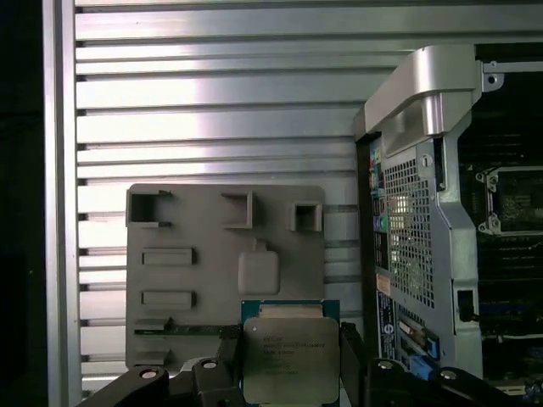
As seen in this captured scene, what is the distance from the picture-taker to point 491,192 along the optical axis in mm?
360

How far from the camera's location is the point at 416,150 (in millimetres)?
252

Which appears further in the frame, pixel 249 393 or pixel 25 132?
pixel 25 132

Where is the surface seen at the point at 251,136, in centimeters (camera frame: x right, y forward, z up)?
(-2.1, 38.3, 8.1)

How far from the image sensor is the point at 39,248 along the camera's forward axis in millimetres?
1210

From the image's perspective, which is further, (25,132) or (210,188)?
(25,132)

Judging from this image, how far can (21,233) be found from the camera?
1210 mm

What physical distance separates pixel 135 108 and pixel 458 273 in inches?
14.09

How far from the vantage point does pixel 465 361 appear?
0.689 feet

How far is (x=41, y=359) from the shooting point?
47.15 inches

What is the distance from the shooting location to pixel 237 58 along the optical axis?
1.263 ft

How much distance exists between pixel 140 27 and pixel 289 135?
0.213 metres

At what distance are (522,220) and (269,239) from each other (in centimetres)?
27.6

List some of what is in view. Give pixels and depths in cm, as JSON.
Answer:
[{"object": "cpu", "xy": [291, 361], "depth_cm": 14.8}]

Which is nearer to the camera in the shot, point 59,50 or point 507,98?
point 507,98

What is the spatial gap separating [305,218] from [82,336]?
28.2cm

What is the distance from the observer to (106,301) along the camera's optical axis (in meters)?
0.377

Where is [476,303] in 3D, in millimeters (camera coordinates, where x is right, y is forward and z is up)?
(131, 212, -61)
